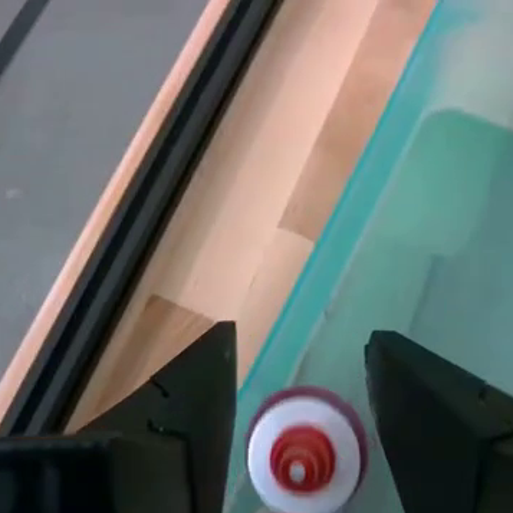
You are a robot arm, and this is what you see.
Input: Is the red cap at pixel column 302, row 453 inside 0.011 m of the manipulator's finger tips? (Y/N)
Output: N
